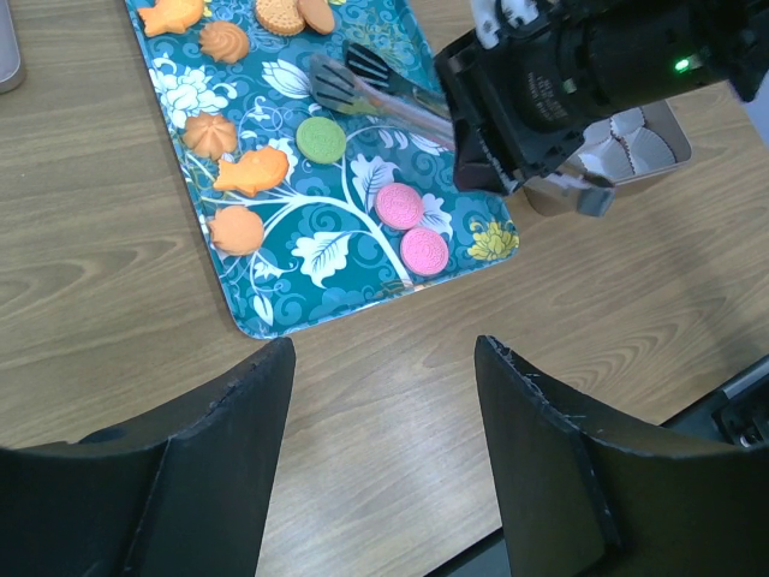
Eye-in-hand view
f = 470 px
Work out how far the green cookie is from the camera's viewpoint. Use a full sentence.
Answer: The estimated depth of the green cookie from the camera is 406 mm.
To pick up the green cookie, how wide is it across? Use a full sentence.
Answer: The green cookie measures 42 mm across.
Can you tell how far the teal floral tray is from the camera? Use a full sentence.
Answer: The picture puts the teal floral tray at a depth of 379 mm.
